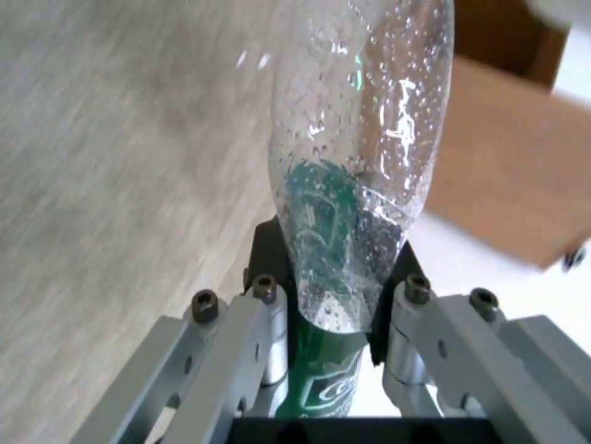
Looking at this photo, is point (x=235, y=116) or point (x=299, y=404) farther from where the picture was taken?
It would be point (x=235, y=116).
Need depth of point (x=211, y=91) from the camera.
Somewhere near 23.4 centimeters.
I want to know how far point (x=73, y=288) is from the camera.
18.6 centimeters.
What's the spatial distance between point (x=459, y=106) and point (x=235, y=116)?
The distance is about 41.0 centimeters.
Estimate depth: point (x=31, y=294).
16.5 centimeters or so.
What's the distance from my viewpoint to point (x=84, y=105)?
15.7 centimeters.
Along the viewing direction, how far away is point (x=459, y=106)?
50.4 centimeters from the camera.
